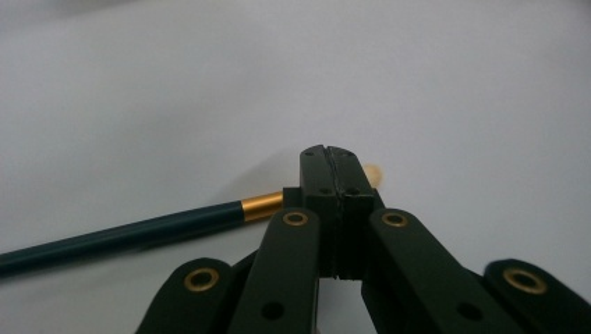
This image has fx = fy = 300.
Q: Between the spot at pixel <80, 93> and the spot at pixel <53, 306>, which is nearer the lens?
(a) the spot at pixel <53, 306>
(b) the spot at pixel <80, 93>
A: (a) the spot at pixel <53, 306>
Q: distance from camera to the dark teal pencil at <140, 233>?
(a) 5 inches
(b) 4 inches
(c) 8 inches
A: (b) 4 inches
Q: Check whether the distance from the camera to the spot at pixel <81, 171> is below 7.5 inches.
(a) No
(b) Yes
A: (b) Yes
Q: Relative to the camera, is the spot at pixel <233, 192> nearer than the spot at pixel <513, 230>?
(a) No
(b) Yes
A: (b) Yes
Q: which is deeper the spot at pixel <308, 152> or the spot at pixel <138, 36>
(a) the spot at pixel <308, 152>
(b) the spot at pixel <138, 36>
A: (b) the spot at pixel <138, 36>
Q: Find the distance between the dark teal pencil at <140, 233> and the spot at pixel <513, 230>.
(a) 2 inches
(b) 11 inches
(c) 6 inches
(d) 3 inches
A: (c) 6 inches
